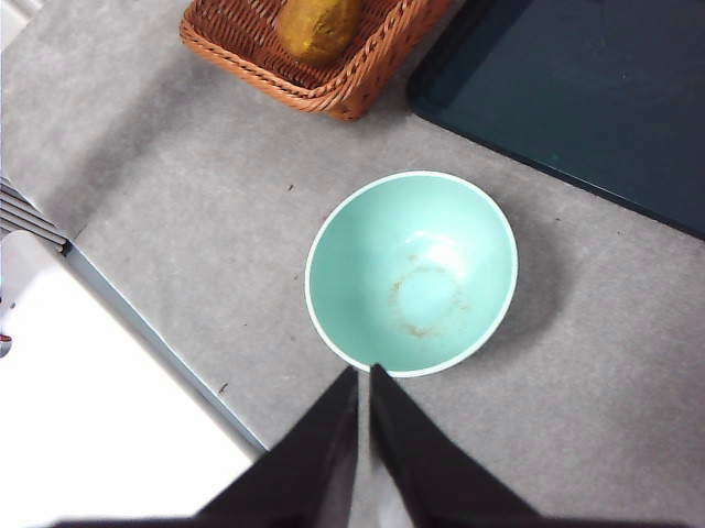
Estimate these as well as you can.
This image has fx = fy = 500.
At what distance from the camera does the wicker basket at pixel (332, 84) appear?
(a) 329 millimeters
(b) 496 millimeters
a
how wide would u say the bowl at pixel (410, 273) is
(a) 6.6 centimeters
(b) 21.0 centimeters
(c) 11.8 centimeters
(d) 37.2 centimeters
c
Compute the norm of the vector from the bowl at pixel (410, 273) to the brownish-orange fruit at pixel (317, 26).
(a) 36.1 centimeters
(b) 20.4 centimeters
b
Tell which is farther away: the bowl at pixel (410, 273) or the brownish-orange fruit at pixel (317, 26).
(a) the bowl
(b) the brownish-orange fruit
b
